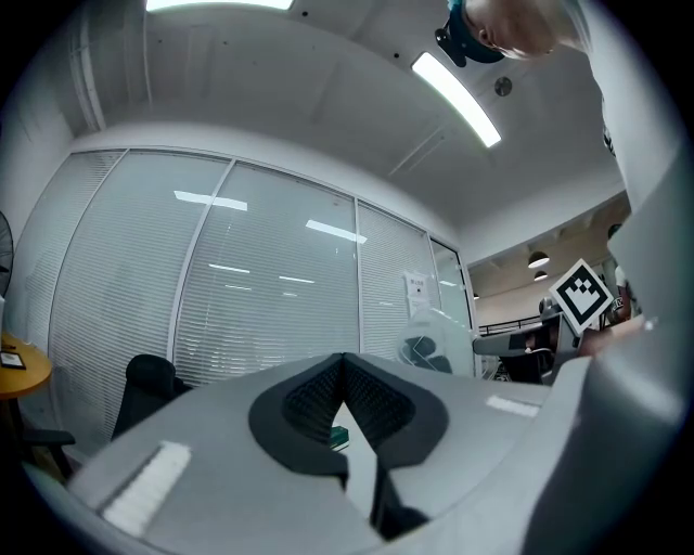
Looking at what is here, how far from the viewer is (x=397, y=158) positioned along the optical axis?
2.096 metres

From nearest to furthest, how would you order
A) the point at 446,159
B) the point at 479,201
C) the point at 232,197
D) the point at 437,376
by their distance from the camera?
the point at 437,376 < the point at 232,197 < the point at 446,159 < the point at 479,201

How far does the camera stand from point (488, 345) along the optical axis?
0.160 metres

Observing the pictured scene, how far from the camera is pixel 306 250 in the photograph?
3.527 ft

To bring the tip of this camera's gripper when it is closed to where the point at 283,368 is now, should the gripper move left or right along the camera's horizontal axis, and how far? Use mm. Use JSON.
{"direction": "left", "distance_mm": 43}

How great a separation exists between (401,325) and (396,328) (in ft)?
0.235

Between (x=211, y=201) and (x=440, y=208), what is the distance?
328.6cm

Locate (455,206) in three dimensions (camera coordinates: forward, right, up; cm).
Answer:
(275.1, 224.2, 137.1)

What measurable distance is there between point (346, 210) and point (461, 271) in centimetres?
221.0

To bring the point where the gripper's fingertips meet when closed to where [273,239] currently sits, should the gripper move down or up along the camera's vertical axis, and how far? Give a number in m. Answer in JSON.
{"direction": "up", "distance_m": 0.284}

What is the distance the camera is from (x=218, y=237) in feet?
2.672

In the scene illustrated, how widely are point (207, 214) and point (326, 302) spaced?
0.951 meters

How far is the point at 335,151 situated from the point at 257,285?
5.700 feet

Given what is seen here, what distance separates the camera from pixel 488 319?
3.618 m

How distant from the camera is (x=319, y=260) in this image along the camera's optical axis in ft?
3.605

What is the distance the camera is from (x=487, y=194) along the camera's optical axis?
7.292 ft

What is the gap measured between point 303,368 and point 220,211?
3.836ft

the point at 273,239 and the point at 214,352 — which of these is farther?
the point at 273,239

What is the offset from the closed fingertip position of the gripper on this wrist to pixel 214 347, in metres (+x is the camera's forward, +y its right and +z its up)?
(0.544, -0.654, -0.310)

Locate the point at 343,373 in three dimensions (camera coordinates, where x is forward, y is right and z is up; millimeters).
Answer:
(101, 0, -67)

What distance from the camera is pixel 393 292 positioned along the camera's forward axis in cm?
135.1

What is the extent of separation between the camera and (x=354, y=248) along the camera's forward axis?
4.221ft

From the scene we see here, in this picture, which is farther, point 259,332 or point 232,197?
point 232,197

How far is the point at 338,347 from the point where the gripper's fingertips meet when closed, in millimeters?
954

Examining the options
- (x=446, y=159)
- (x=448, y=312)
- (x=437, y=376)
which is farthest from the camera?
(x=446, y=159)

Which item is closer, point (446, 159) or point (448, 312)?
point (448, 312)

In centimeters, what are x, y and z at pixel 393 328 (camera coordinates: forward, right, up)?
(123.0, 39.2, -42.9)
